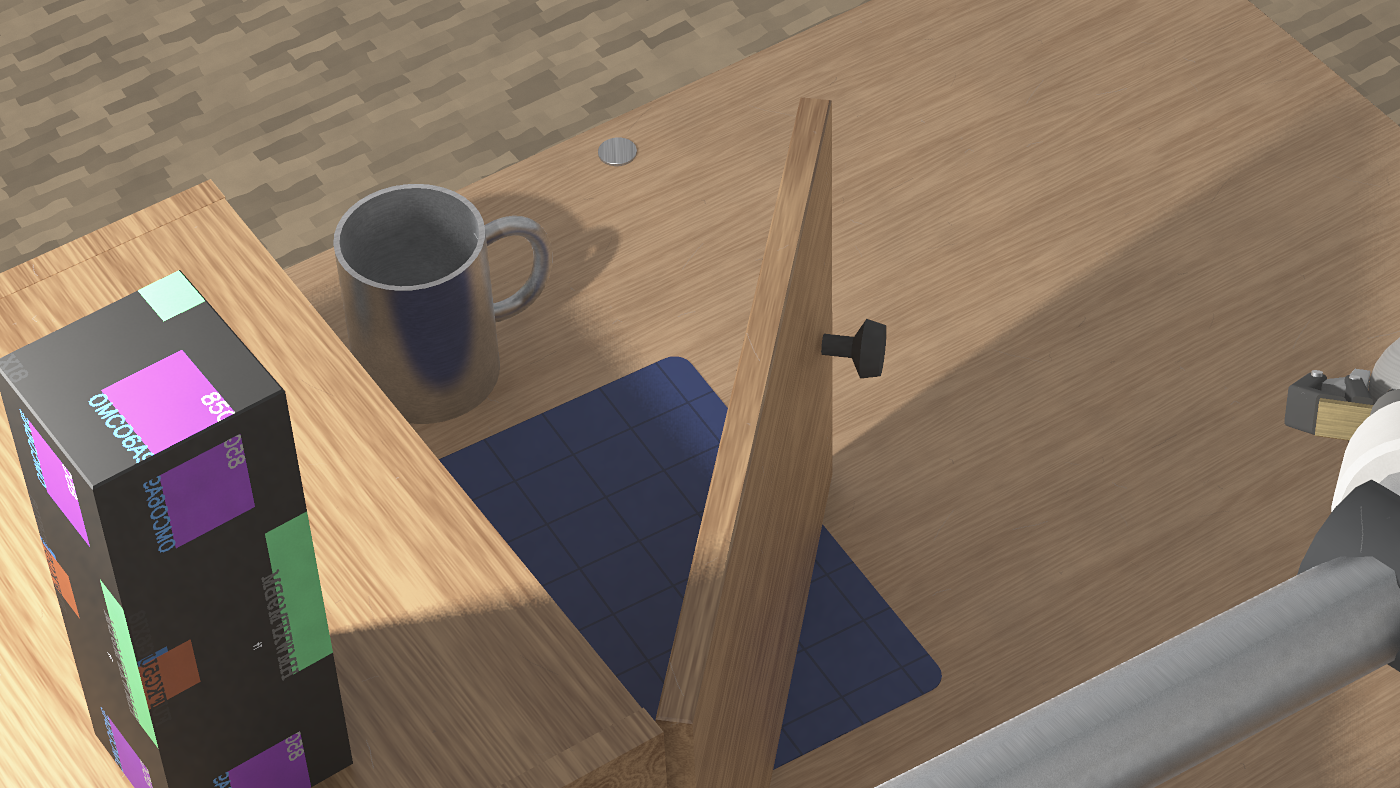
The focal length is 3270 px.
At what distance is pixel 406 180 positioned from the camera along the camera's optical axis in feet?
9.313

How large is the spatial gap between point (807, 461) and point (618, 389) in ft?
0.633

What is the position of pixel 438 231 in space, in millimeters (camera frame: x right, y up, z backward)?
(-132, 82, -1656)

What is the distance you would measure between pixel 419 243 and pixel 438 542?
16.40 inches

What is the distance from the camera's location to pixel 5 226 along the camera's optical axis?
110.83 inches

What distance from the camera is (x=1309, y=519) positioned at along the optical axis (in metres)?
1.597

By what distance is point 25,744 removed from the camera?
121.2 centimetres

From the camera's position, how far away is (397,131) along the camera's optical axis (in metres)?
2.882

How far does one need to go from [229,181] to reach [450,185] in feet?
0.635

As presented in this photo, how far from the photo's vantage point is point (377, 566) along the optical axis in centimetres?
126.4

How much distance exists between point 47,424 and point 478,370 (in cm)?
61.3

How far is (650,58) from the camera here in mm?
2937

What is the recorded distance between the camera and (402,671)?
4.033 ft

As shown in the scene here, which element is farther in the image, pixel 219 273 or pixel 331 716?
pixel 219 273

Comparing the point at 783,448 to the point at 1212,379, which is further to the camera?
the point at 1212,379

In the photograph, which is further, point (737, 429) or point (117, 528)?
point (737, 429)

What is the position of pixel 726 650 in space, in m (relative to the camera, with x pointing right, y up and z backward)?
(0.010, -0.101, -1.285)
